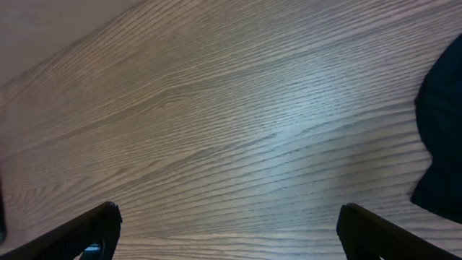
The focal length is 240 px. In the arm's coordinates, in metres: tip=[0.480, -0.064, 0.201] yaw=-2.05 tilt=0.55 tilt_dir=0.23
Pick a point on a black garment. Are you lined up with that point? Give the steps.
Black garment: at (437, 195)
Spot straight below the gripper: (293, 155)
Offset right in the picture ≈ 0.140 m
Offset up in the picture ≈ -0.032 m
Picture right, in the arm's axes = (cos(yaw), sin(yaw)) = (cos(-2.05), sin(-2.05)) = (-0.461, -0.887)
Picture up, in the arm's axes = (-sin(yaw), cos(yaw)) = (0.887, -0.461)
Move = offset right × picture right + offset up × picture up = 0.140 × (-0.461, -0.887) + (-0.032) × (0.887, -0.461) = (-0.093, -0.109) m
Target = tip + move = (0.480, -0.064) + (-0.093, -0.109) = (0.387, -0.173) m
Length of the move = √((-0.093)² + (-0.109)²) = 0.143 m
Lined up (within 0.02 m)? 0.143 ≥ 0.02, so no
